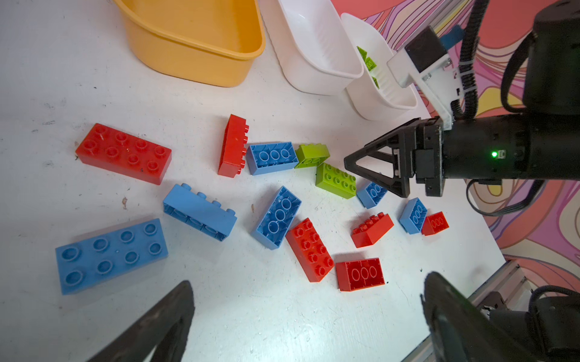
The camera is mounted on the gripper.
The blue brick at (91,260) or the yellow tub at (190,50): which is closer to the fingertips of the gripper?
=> The blue brick.
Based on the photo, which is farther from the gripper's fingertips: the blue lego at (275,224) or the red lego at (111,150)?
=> The red lego.
